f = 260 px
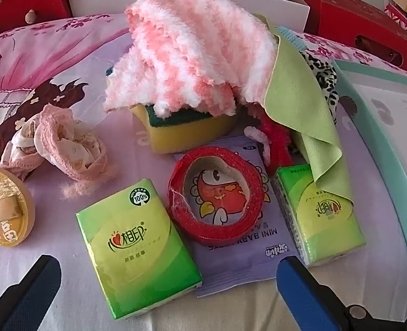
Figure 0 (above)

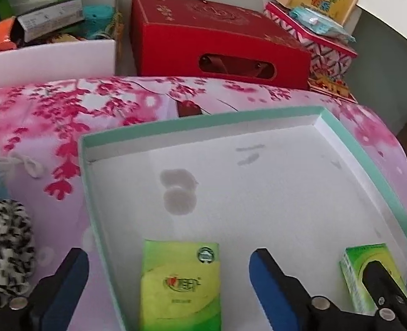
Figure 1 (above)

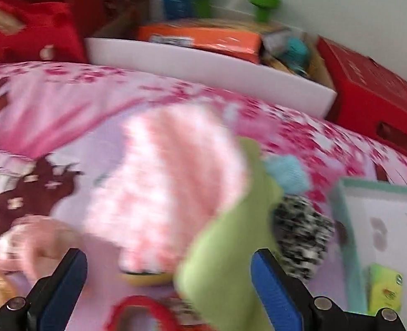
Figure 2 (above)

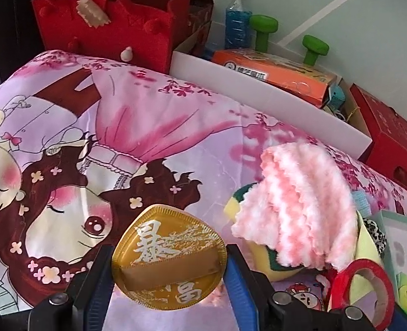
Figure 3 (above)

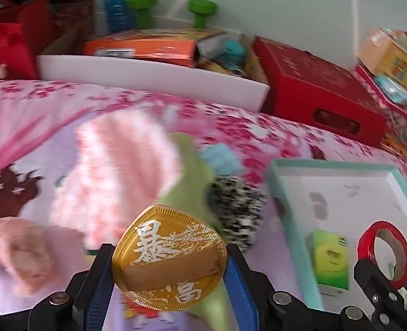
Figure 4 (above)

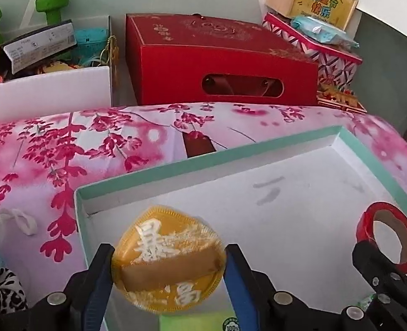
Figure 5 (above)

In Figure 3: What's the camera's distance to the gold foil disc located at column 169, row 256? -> It's about 100 millimeters away.
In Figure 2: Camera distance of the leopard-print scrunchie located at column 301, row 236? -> 173 millimeters or so.
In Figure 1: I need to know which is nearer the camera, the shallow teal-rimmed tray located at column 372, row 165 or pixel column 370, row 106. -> Looks like the shallow teal-rimmed tray located at column 372, row 165.
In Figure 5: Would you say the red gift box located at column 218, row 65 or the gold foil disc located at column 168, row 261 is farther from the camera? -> The red gift box is farther.
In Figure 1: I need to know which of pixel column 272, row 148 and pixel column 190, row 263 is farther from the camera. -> It's pixel column 272, row 148.
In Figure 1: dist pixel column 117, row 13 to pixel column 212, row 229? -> roughly 396 millimeters
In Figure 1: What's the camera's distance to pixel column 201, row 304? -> Roughly 128 millimeters.
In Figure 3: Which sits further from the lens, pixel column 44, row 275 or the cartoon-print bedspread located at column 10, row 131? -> That would be the cartoon-print bedspread located at column 10, row 131.
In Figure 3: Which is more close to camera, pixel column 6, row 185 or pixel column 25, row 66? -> Pixel column 6, row 185 is nearer.
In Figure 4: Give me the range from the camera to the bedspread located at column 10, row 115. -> The bedspread located at column 10, row 115 sits about 281 millimeters away.
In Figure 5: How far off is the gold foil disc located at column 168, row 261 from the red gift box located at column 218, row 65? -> Somewhere around 324 millimeters.
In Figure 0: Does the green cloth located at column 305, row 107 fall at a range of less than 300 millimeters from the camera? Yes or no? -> Yes.
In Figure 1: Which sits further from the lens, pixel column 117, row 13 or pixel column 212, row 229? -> Pixel column 117, row 13 lies farther out.
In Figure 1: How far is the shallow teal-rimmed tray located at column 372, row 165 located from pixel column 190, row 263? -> That's roughly 245 millimeters.
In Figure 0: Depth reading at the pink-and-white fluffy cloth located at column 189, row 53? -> 135 millimeters.
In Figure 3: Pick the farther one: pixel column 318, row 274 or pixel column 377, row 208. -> That's pixel column 377, row 208.
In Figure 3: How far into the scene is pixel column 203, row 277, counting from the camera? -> I'd say 106 millimeters.
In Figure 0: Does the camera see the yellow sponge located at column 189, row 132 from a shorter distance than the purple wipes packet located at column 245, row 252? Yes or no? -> No.
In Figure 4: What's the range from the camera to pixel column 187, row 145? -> 214 millimeters, roughly.
